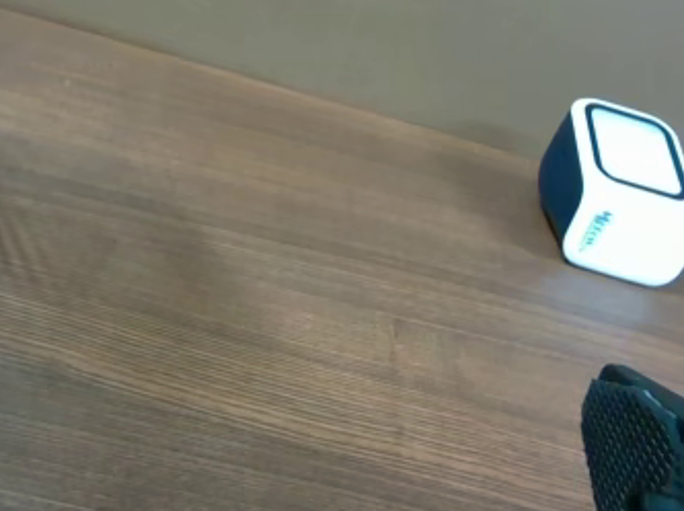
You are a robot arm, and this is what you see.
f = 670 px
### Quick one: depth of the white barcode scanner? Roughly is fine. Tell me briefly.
Depth: 46cm.

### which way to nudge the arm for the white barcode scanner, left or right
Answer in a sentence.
The answer is right.

